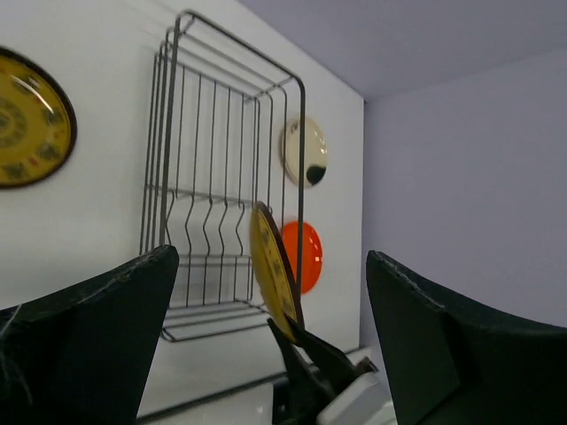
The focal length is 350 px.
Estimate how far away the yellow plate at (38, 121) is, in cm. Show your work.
Actual span ≈ 12.9 cm
Opposite edges: (38, 66), (38, 181)
Span in the image = 181 − 66 = 115 px
Depth = focal length × actual span ÷ span in the image = 350 × 12.9 ÷ 115 = 39.3 cm
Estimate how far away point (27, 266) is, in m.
0.380
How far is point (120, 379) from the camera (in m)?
0.102
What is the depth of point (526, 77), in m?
0.783
